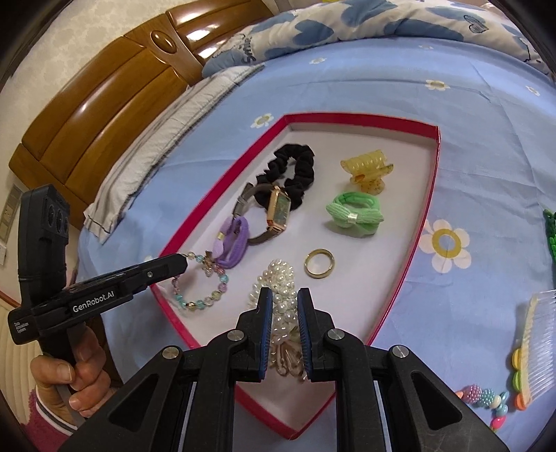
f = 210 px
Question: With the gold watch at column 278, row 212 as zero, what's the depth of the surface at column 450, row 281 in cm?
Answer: -7.1 cm

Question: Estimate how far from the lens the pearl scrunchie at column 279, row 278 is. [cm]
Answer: 14.0 cm

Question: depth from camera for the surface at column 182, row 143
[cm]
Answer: 46.3 cm

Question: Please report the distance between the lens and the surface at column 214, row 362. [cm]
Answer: 6.2 cm

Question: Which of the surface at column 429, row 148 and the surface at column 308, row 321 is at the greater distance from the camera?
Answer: the surface at column 429, row 148

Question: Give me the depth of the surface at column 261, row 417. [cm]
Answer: 9.1 cm

